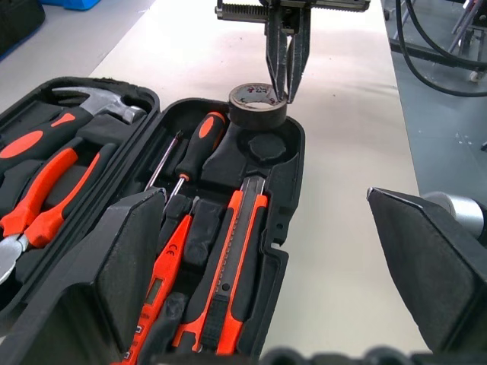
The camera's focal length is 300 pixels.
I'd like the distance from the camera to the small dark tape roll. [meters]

approx. 0.278 m

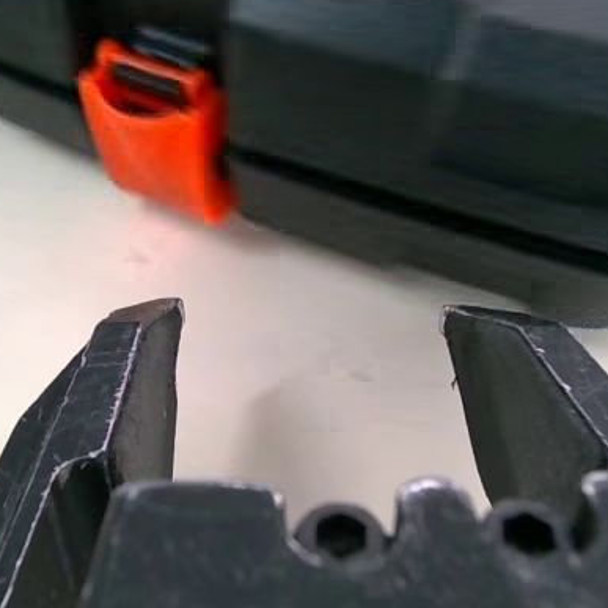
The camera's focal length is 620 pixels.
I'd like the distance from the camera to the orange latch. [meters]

approx. 0.121 m

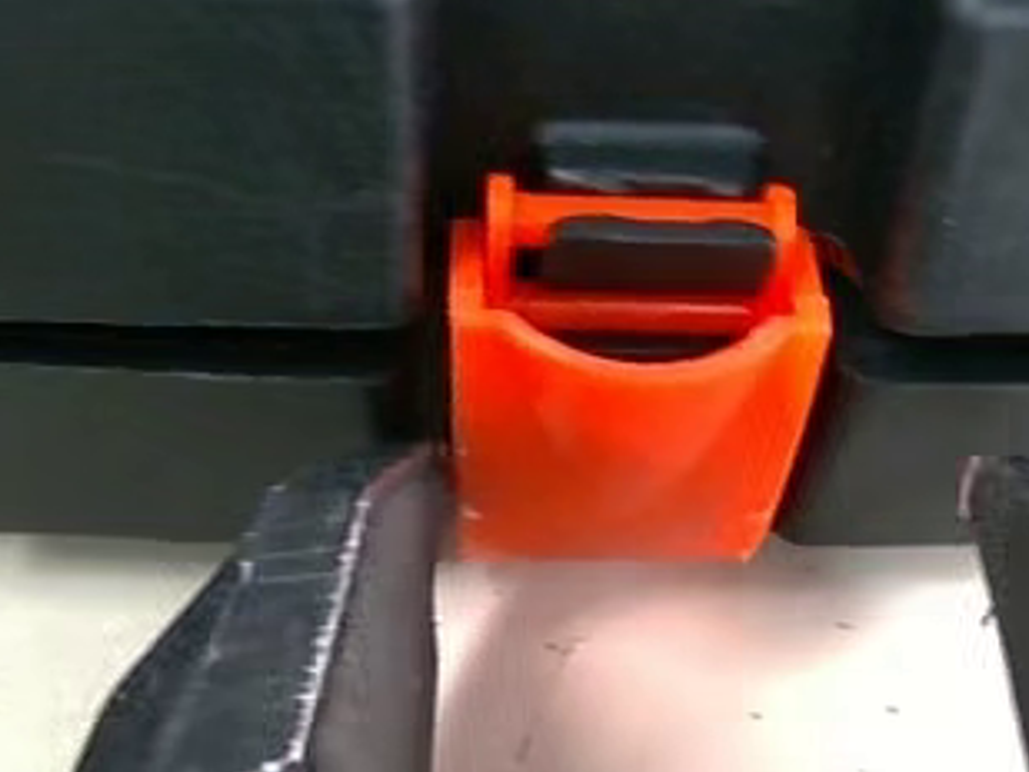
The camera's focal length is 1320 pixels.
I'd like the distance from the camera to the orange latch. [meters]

approx. 0.089 m

